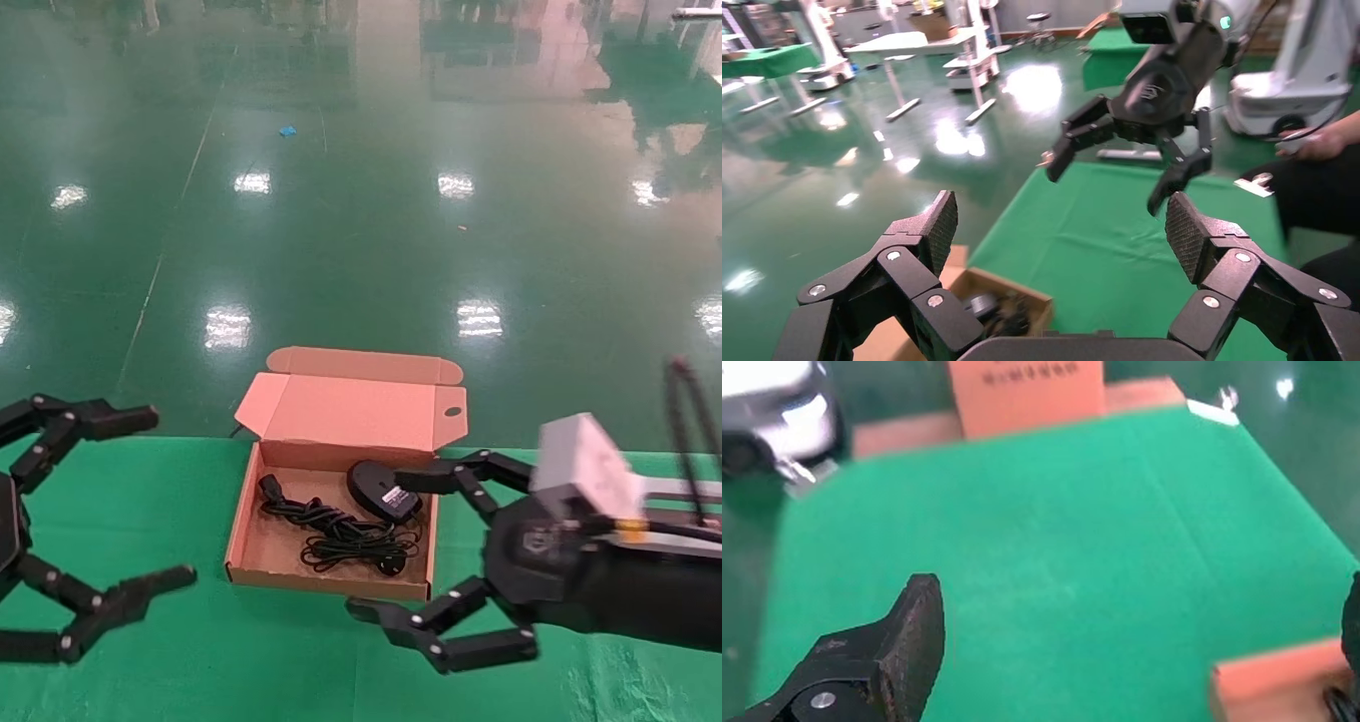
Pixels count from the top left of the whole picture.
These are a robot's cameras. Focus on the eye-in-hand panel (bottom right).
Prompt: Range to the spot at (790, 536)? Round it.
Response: 76 centimeters

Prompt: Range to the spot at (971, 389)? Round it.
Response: 173 centimeters

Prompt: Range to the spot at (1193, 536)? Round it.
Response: 68 centimeters

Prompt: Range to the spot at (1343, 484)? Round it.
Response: 184 centimeters

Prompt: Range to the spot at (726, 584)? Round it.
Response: 186 centimeters

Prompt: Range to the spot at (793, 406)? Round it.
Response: 211 centimeters

